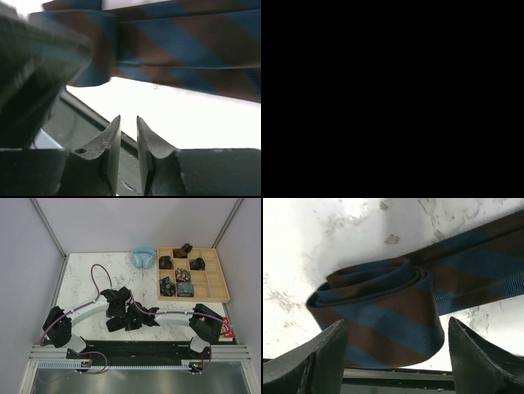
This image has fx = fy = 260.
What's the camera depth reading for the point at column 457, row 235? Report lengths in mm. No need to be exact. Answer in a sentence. The depth is 184 millimetres.
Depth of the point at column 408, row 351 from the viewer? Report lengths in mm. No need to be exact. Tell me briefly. Approximately 173 millimetres.
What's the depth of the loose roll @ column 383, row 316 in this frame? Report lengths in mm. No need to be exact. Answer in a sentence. Its depth is about 165 millimetres.
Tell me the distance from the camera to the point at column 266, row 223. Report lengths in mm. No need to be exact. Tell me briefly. 192 millimetres or so.
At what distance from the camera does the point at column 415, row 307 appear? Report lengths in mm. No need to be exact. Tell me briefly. 163 millimetres, roughly.
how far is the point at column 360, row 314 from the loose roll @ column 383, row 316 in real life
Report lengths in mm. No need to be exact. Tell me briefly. Somewhere around 15 millimetres.
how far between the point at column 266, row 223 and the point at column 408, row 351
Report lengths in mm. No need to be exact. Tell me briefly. roughly 137 millimetres
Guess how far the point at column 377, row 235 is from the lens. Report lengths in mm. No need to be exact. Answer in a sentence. The point at column 377, row 235 sits about 191 millimetres away.
